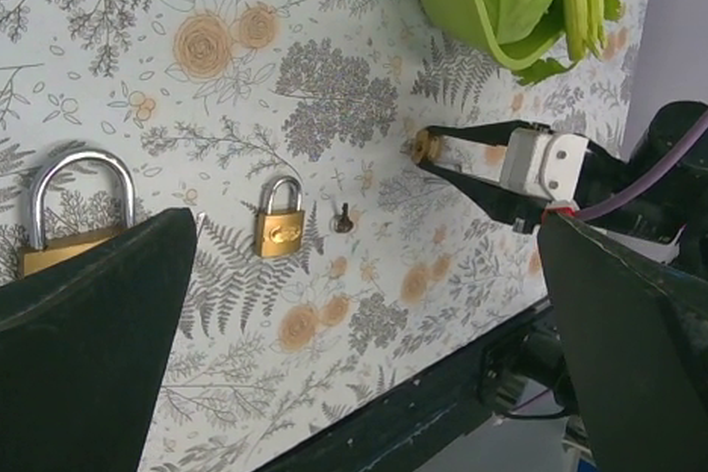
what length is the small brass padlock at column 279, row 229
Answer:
0.06 m.
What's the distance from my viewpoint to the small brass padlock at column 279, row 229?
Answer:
0.42 m.
